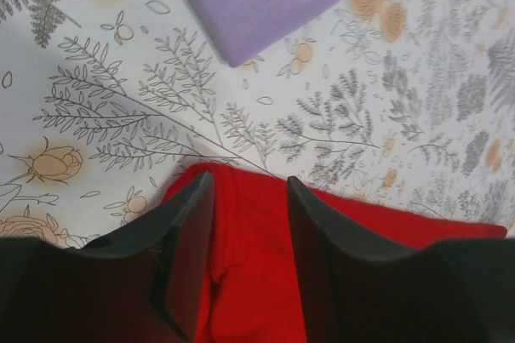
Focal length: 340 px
Prompt: Are my finger tips less than 7 centimetres off from the red cloth near 250,304?
[a] Yes [b] No
Response: [b]

